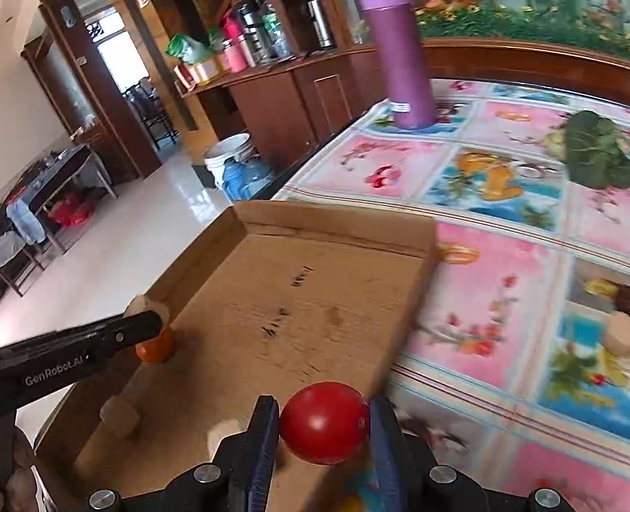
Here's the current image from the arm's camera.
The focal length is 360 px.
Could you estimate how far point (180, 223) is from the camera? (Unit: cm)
225.6 centimeters.
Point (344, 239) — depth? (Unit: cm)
29.9 centimeters.
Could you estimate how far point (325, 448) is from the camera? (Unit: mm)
98 millimeters.
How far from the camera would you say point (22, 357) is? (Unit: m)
0.115 meters.
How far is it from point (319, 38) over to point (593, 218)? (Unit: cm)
154.3 centimeters.
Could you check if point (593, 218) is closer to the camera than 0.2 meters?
No.
